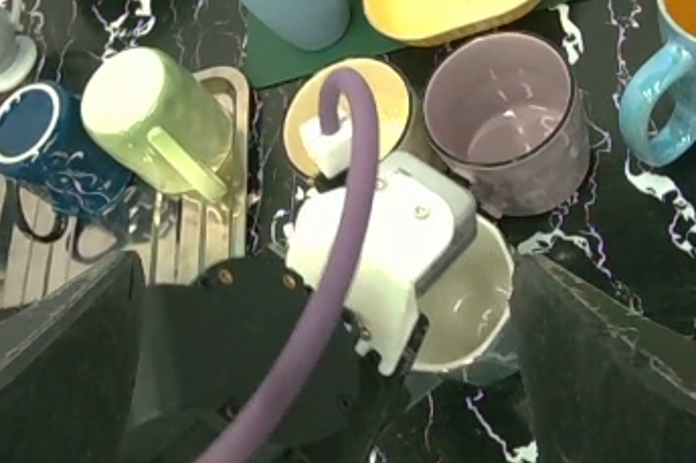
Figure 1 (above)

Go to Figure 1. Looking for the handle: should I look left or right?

left

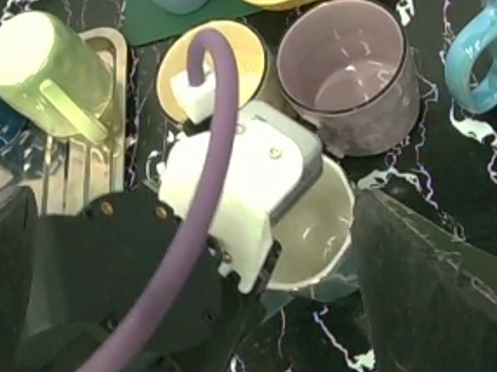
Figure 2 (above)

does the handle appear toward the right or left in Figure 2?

left

